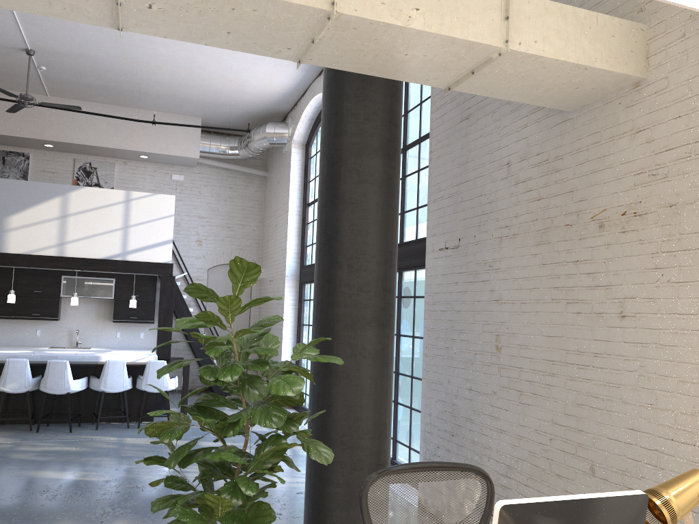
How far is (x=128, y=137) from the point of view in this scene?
11.4 metres

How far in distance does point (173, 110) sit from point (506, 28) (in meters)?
9.66

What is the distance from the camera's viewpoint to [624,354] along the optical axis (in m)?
3.25

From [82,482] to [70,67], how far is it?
266 inches

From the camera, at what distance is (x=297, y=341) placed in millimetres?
10663

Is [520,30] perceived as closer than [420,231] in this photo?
Yes

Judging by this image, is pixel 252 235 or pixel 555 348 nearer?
pixel 555 348

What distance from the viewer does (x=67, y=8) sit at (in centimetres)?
270

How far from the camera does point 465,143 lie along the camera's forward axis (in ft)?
16.4

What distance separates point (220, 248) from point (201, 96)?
10.8 ft

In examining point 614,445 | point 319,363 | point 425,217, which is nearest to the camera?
point 614,445

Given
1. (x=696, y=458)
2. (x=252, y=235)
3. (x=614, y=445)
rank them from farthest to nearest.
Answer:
(x=252, y=235) > (x=614, y=445) > (x=696, y=458)

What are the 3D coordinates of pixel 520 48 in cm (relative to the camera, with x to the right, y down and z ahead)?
(83, -109, 295)

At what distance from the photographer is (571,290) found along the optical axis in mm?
3667

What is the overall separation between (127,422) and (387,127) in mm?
6408

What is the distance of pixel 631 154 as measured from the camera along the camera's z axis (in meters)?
3.28

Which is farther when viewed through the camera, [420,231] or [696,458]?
[420,231]

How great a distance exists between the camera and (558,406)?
3.71 m

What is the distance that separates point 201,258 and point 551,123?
9650 millimetres

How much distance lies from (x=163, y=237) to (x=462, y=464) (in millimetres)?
8076

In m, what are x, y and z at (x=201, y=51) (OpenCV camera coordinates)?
(-2.15, -3.20, 8.80)

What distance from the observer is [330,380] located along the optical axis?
3.62 metres

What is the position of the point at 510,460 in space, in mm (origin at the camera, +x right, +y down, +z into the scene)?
(1104, 1297, 4140)
